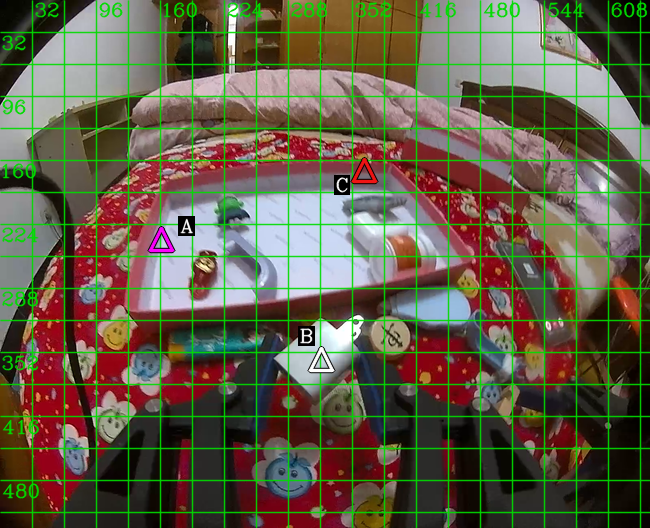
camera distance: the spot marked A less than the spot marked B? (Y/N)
N

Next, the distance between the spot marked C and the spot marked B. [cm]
roughly 25.6 cm

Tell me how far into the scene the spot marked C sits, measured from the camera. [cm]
roughly 28.3 cm

